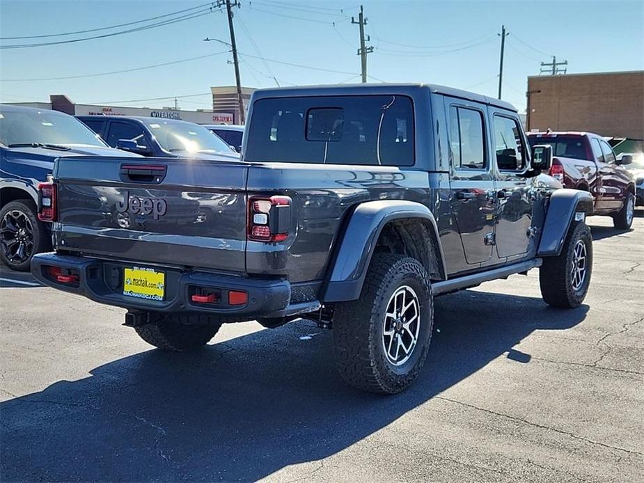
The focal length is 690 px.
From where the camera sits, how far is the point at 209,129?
14656mm

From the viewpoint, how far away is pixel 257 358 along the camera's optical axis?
507cm

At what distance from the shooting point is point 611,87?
48.5m

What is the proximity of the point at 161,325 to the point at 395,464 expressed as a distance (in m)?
2.26

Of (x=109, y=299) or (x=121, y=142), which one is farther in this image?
(x=121, y=142)

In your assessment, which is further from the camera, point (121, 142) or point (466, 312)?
point (121, 142)

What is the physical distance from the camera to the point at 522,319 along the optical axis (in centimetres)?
634

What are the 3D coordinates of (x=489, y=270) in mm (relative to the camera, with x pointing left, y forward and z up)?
(-1368, 5652, -236)

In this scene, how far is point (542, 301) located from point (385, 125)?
124 inches

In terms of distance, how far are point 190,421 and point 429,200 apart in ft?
6.95

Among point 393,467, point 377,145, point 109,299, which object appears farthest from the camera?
point 377,145

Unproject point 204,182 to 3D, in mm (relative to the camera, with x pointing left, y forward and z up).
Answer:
(624, 3674, 312)

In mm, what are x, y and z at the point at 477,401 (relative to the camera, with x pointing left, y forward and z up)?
(-946, 4203, -969)

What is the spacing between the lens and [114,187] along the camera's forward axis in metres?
4.06

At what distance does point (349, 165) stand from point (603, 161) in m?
9.55

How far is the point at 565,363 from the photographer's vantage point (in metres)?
4.97

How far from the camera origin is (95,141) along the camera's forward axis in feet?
30.0

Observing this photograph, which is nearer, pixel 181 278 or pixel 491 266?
pixel 181 278

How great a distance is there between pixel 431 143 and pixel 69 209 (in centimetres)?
244

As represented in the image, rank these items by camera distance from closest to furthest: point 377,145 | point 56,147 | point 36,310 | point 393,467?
point 393,467
point 377,145
point 36,310
point 56,147

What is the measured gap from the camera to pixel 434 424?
12.6 ft

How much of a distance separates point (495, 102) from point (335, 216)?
8.66 feet

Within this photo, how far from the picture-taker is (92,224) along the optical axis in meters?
4.20
